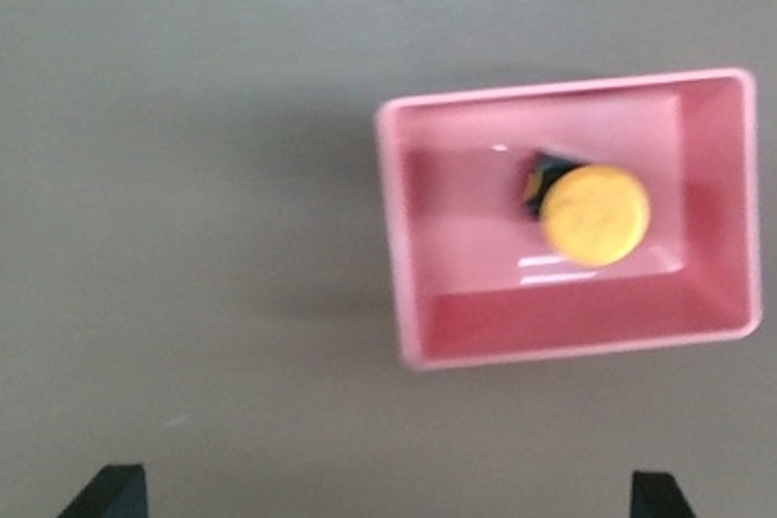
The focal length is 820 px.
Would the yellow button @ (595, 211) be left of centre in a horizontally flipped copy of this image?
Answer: Yes.
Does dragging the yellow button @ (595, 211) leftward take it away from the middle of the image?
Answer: No.
